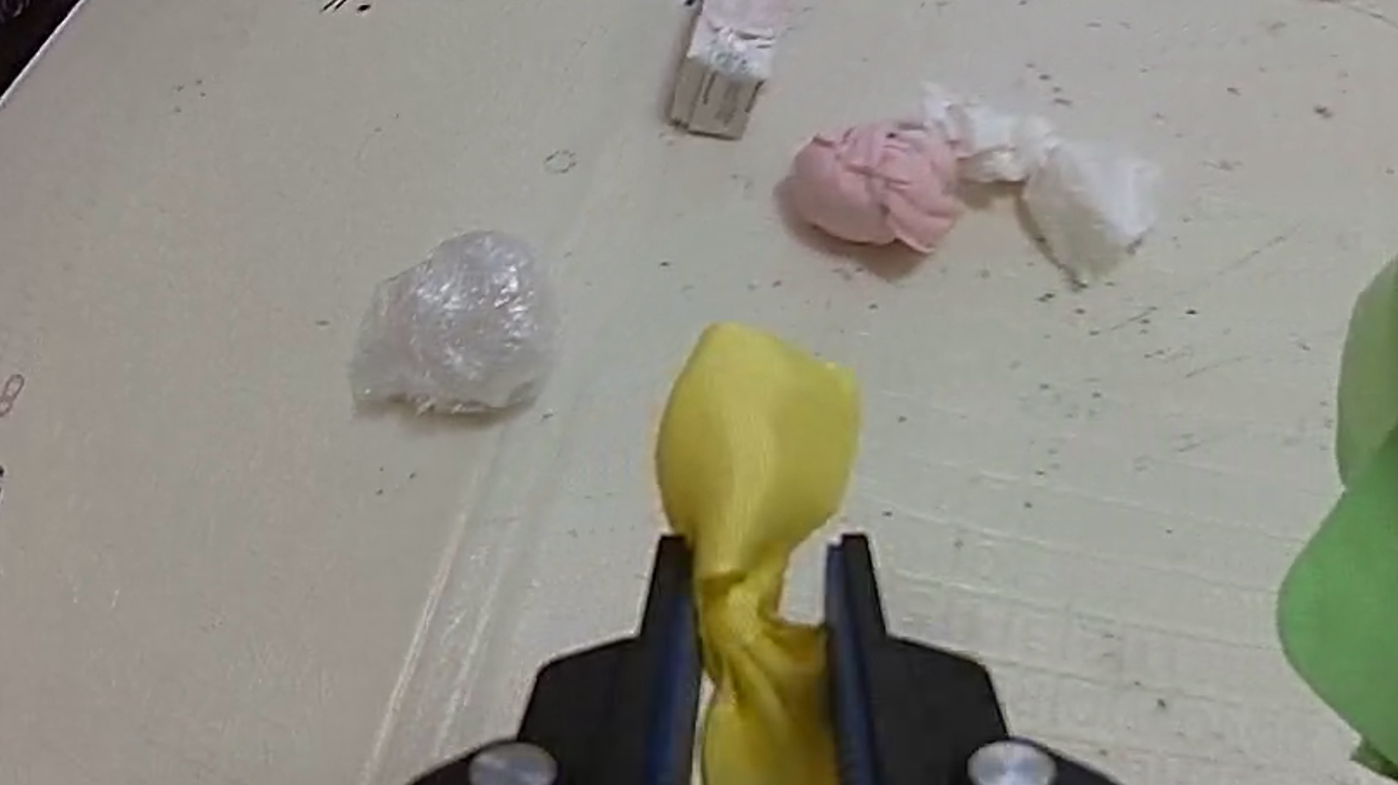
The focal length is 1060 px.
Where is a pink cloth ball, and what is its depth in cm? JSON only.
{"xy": [872, 194], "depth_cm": 44.3}
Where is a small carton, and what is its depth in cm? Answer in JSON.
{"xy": [734, 43], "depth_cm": 47.0}
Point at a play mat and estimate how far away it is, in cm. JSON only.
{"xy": [1105, 397], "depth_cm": 44.8}
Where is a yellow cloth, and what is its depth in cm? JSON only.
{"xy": [760, 466], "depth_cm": 11.7}
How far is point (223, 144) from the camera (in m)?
0.481
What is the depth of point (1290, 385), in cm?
45.8
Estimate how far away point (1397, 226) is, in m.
0.514
